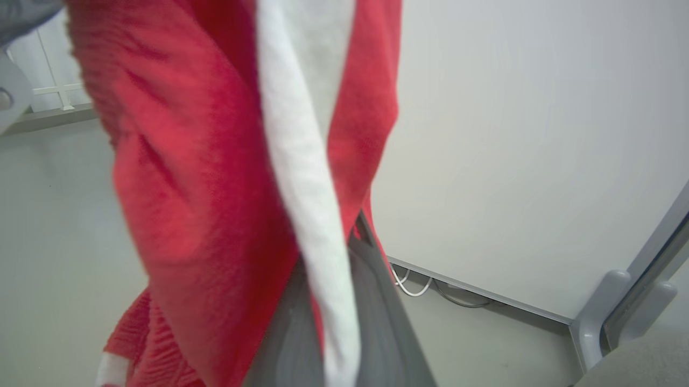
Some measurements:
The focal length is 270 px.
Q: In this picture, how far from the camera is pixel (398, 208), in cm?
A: Maybe 66.3 cm.
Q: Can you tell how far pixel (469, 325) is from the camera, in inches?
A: It's roughly 25.6 in from the lens.
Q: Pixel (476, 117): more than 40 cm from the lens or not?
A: yes
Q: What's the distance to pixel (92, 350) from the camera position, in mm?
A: 542 mm or so.
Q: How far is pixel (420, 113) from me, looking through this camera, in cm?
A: Somewhere near 54.7 cm.
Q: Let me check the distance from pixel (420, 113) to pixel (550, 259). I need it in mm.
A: Roughly 420 mm in a straight line.
